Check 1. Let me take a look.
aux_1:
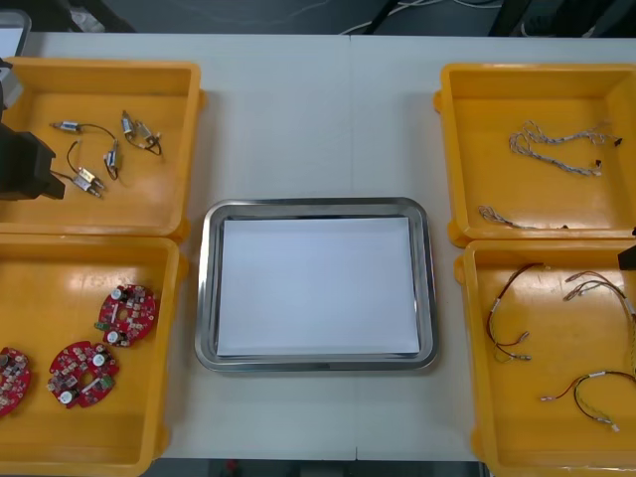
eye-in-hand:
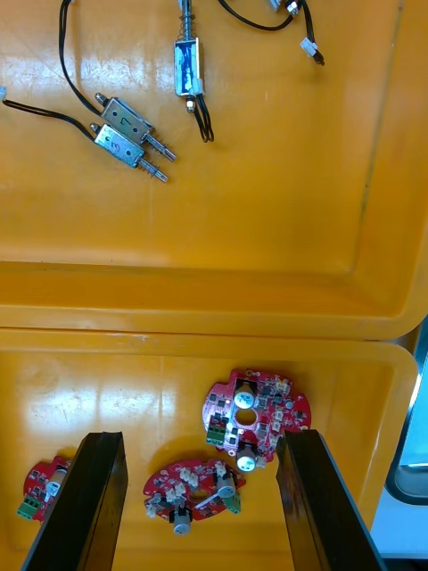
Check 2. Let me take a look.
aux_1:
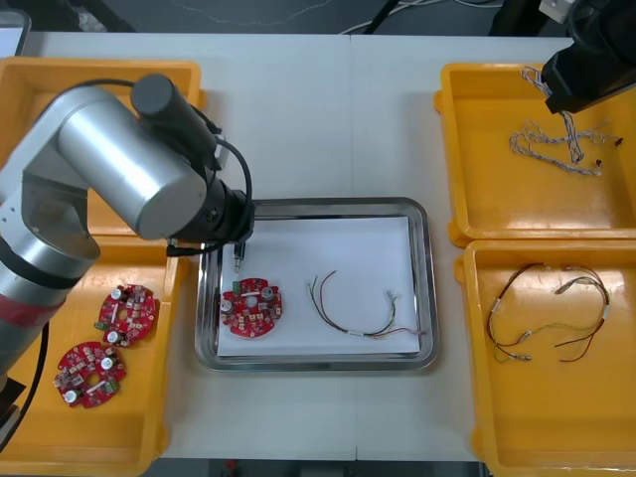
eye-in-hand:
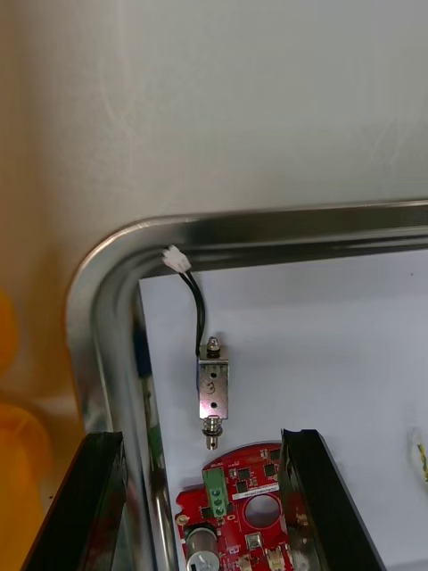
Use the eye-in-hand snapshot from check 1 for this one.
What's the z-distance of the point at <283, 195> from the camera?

Approx. 24.7 centimetres

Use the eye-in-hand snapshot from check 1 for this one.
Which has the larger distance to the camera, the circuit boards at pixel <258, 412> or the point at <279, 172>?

The circuit boards at pixel <258, 412>

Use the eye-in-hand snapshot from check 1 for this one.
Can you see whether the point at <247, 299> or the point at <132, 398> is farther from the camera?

The point at <132, 398>

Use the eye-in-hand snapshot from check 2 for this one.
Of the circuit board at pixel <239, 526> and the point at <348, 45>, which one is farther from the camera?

The circuit board at pixel <239, 526>

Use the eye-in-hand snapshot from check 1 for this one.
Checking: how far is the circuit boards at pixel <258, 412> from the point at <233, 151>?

Approx. 20.8 centimetres

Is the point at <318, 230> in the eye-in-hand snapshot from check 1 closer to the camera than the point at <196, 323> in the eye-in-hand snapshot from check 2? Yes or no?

No

